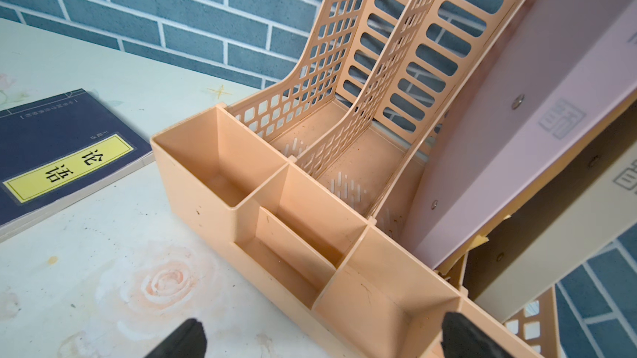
(1) teleop check: sideways distance from claw to the dark blue notebook @ (42,151)? Answer in a sentence.
Solution: The arm's lateral step to align the jaws with the dark blue notebook @ (42,151) is 26.3 centimeters to the left.
(2) how far away is the dark blue notebook @ (42,151) from the camera in this shot
Answer in a sentence.
Solution: The distance between the lens and the dark blue notebook @ (42,151) is 23.6 centimeters.
